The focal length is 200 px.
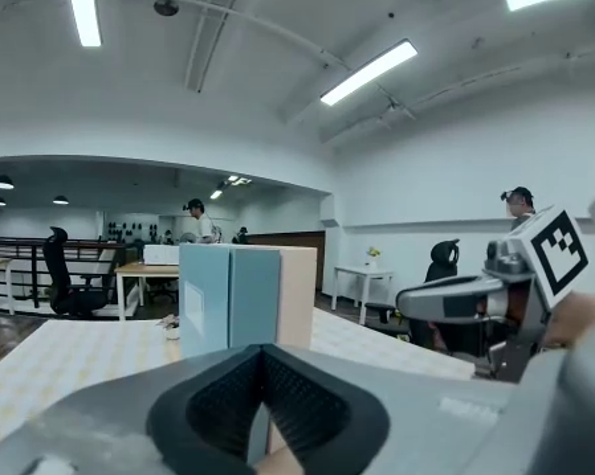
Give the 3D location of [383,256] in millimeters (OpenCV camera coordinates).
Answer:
(1370, 284, 3157)

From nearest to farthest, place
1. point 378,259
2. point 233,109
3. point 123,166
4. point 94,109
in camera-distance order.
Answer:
point 94,109 → point 233,109 → point 378,259 → point 123,166

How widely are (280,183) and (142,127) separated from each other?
2184mm

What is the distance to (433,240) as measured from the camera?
2.558 metres

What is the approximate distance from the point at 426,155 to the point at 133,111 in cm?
395.2

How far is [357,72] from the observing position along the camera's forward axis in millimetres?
1685

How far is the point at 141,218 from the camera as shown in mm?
4709

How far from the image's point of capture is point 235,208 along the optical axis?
6716mm

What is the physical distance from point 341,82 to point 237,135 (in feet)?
5.261

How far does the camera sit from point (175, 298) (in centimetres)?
286.6

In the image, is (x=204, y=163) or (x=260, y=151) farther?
(x=260, y=151)

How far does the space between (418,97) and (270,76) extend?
1.960 metres

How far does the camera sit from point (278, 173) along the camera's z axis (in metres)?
3.109

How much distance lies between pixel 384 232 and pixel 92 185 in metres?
6.817

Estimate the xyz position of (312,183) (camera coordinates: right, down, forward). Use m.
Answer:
(0.269, -0.947, 3.492)

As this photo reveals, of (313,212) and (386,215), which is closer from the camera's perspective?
(386,215)

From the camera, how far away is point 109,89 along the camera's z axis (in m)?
1.570

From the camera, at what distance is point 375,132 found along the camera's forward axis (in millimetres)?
3157

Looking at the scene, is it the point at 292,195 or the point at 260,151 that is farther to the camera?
the point at 292,195

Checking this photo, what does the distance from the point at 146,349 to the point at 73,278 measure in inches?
90.11

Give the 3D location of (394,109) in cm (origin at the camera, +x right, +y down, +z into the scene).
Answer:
(127.1, -159.9, 226.2)

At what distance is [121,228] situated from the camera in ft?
14.264

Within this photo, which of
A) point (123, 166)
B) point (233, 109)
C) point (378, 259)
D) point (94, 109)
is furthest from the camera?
point (123, 166)
